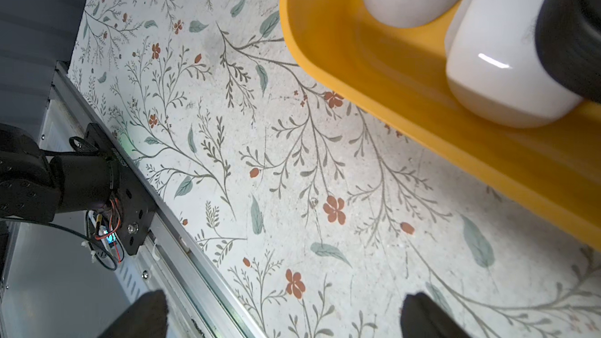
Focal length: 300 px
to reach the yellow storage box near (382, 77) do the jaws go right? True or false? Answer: true
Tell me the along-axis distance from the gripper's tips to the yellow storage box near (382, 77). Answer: 0.125m
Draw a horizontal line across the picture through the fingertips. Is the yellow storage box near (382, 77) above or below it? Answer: above
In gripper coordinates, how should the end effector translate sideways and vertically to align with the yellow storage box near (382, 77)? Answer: right by 0.059m and up by 0.033m
